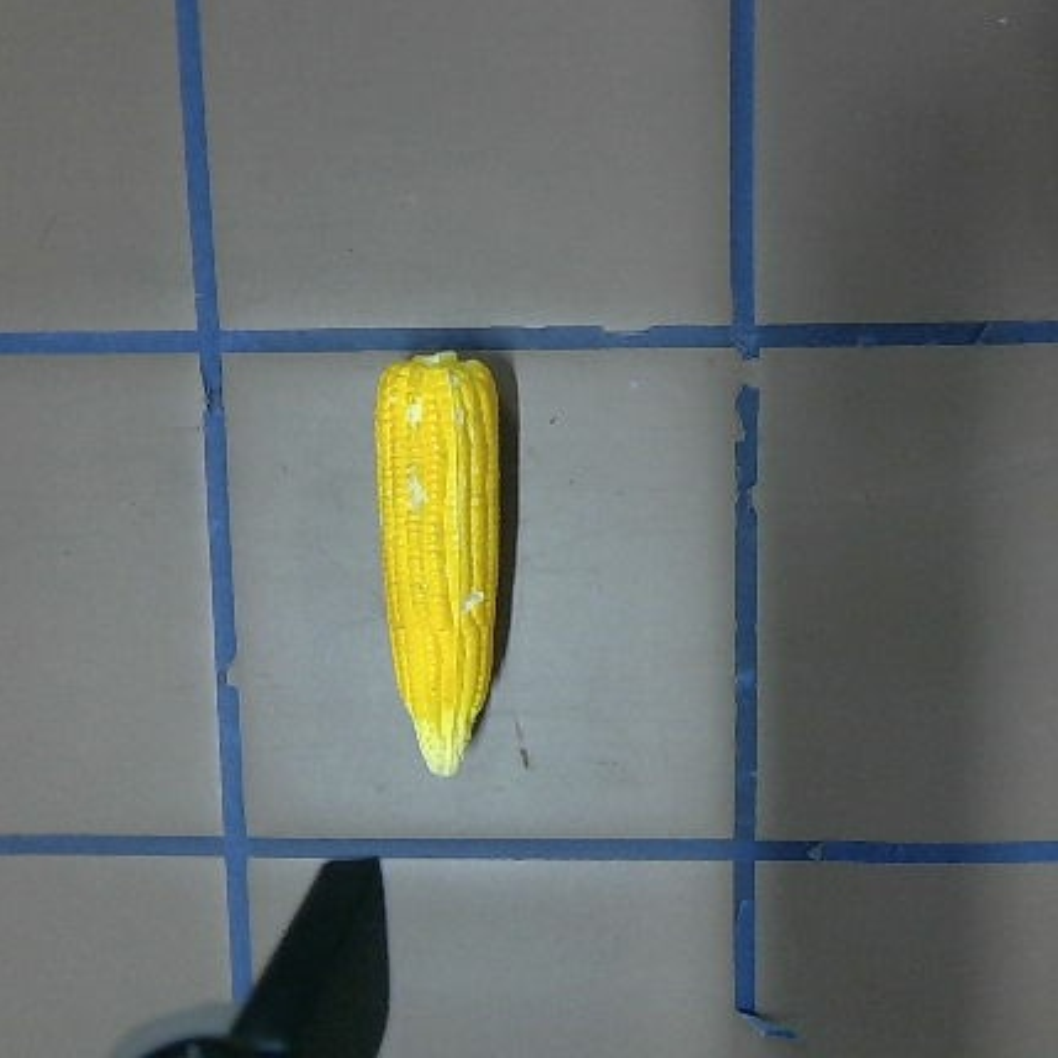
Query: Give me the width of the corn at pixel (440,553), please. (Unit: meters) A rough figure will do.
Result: Close to 0.05m.
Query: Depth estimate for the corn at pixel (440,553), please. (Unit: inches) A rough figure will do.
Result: Approximately 19in.
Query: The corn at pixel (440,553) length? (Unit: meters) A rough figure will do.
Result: Estimated 0.18m.
